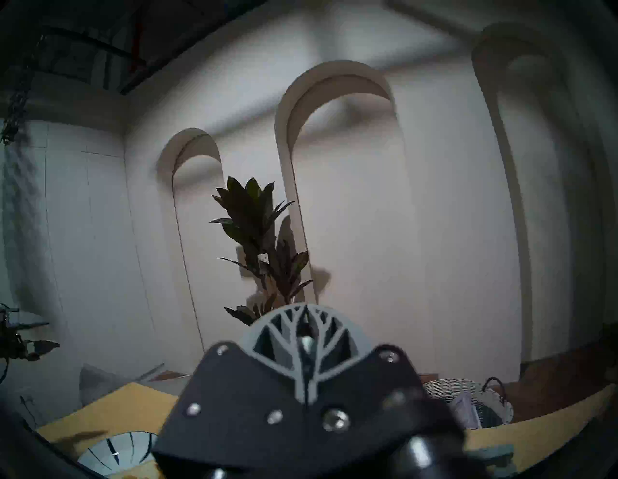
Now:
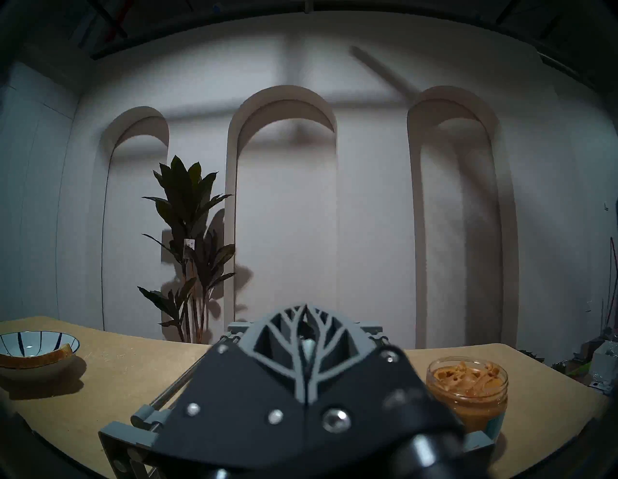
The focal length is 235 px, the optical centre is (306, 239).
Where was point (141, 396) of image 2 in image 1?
out of view
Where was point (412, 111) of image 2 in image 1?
[476, 55]
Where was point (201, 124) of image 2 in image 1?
[247, 132]
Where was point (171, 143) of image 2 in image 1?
[222, 159]
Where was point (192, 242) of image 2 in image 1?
[266, 256]
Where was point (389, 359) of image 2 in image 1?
on the gripper
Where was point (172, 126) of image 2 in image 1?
[219, 142]
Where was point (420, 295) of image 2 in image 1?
[524, 273]
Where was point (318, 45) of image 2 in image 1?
[346, 9]
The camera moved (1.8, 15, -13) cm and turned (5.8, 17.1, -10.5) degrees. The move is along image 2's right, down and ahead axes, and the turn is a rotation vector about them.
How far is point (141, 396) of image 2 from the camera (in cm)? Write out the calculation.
Match in image 1: out of view, so can't triangulate
Depth by eye ≈ 26.5 cm
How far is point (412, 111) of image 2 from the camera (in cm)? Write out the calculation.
Match in image 1: (476, 55)
Lens distortion: too large to triangulate
Depth by eye ≈ 177.1 cm
